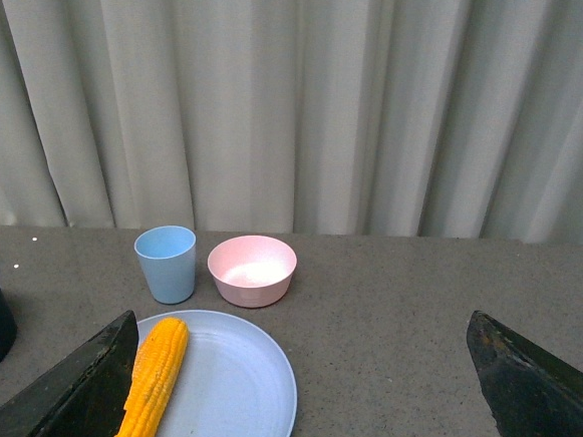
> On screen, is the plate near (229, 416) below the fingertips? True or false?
true
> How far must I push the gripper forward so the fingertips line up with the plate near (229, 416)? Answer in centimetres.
~16.6 centimetres
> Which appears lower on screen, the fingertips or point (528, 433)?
point (528, 433)
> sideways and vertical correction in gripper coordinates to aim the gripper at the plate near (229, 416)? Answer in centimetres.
4.0 centimetres to the left and 27.6 centimetres down
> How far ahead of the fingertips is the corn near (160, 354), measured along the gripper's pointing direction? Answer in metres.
~0.207 metres
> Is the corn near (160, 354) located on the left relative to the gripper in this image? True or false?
true
